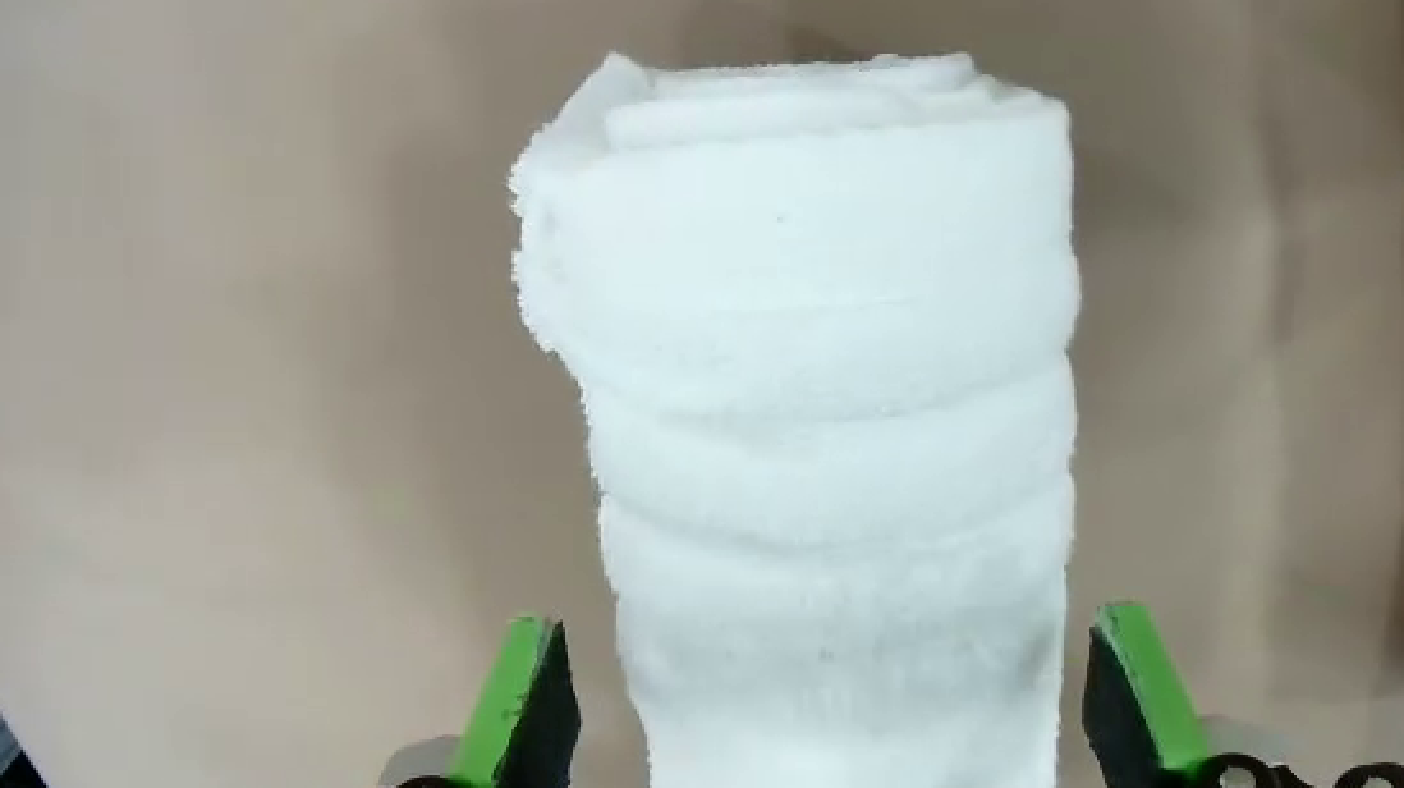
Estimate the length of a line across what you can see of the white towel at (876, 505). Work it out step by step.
True span ≈ 7.2 cm
Edges: (599, 508), (1072, 504)
Apparent span = √((1072 − 599)² + (508 − 504)²) = 473 px
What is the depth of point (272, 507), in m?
0.198
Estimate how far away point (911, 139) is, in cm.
11.1
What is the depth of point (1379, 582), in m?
0.222
